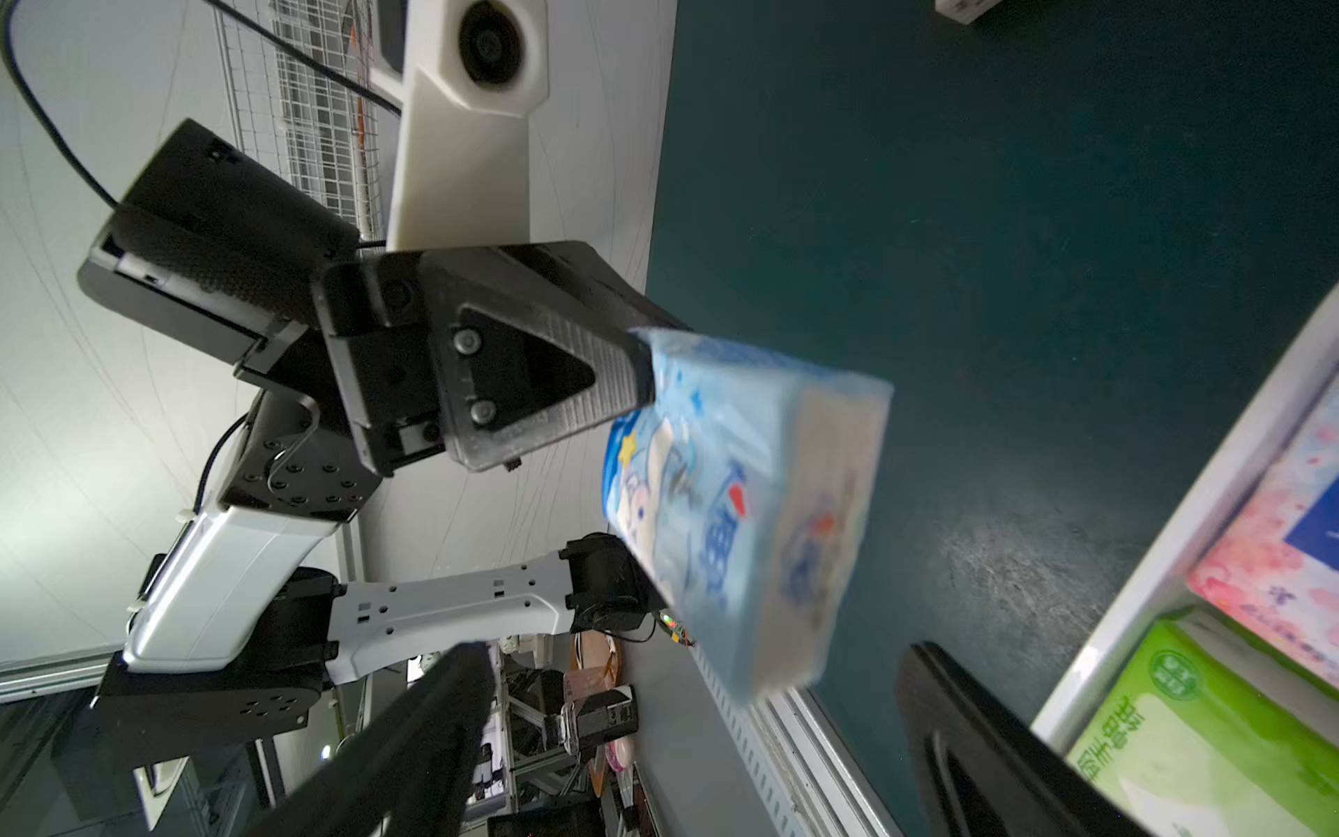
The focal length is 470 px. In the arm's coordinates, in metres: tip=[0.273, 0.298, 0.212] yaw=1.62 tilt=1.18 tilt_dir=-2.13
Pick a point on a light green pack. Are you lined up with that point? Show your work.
Light green pack: at (1201, 745)
Going straight down, the gripper lands at: (1158, 575)
Gap right in the image ≈ 0.027 m
Gap up in the image ≈ -0.033 m
Image right, in the arm's axes = (cos(yaw), sin(yaw)) = (cos(1.62), sin(1.62)) = (-0.049, 0.999)
Image up, in the arm's axes = (-sin(yaw), cos(yaw)) = (-0.999, -0.049)
Move = gap right × image right + gap up × image up = 0.027 × (-0.049, 0.999) + (-0.033) × (-0.999, -0.049) = (0.032, 0.029) m
New position = tip + move = (0.273, 0.298) + (0.032, 0.029) = (0.305, 0.327) m
Length of the move = √(0.032² + 0.029²) = 0.043 m
Lined up (within 0.02 m)? 0.043 ≥ 0.02, so no
